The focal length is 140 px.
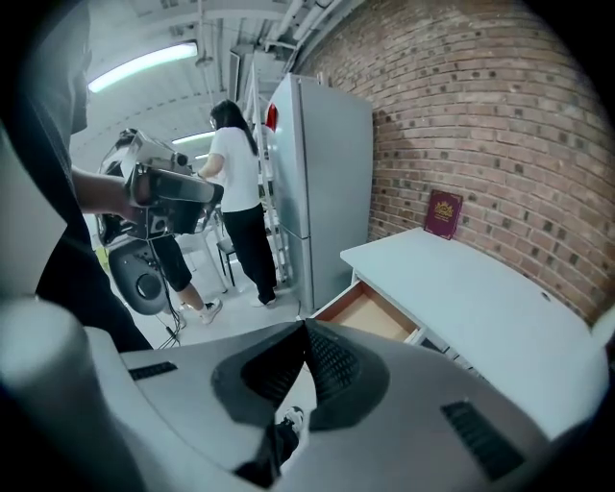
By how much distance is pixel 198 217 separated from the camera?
0.576 ft

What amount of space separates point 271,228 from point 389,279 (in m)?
1.01

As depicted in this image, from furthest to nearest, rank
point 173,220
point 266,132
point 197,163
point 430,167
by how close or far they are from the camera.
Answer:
point 197,163 → point 266,132 → point 430,167 → point 173,220

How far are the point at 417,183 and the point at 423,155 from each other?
0.498 ft

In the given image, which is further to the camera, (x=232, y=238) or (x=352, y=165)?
(x=232, y=238)

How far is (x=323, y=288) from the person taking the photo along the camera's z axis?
1037 millimetres

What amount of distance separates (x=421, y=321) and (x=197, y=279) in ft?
6.70

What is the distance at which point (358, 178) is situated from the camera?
2.611 ft

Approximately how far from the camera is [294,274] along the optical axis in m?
1.13

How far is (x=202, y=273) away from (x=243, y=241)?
3.995 feet

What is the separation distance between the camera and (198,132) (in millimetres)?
2554

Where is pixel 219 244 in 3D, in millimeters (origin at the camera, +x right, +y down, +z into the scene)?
(-931, -23, 1407)

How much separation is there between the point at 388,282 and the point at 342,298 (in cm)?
23.0

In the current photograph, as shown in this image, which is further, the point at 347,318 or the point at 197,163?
the point at 197,163

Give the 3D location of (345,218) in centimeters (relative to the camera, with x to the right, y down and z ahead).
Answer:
(23.5, -17.4, 87.0)

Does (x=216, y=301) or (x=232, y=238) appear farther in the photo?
(x=216, y=301)

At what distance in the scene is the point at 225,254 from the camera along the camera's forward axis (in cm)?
128.0

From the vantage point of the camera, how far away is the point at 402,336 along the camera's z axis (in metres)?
0.40

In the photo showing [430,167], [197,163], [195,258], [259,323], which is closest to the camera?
[430,167]

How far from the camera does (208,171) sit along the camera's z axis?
0.58 meters

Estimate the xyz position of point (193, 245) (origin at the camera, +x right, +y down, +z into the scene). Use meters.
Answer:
(-0.986, -0.011, 1.074)

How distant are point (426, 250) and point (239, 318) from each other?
1.33 meters

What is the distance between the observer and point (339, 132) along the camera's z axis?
0.63 m
